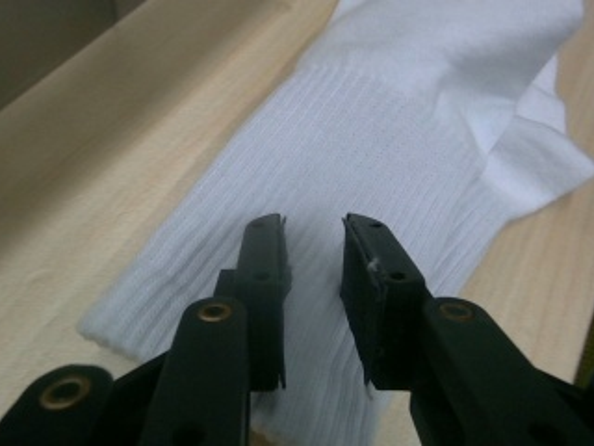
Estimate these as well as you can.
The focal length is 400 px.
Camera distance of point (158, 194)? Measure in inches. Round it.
5 inches

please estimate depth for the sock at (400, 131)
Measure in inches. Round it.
5 inches

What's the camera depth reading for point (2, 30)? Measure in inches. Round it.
4 inches

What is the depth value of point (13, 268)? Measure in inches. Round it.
4 inches

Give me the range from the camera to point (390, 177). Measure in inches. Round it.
5 inches

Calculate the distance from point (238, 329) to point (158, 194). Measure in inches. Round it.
3 inches

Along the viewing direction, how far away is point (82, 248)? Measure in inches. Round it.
4 inches

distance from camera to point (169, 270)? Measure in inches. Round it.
4 inches

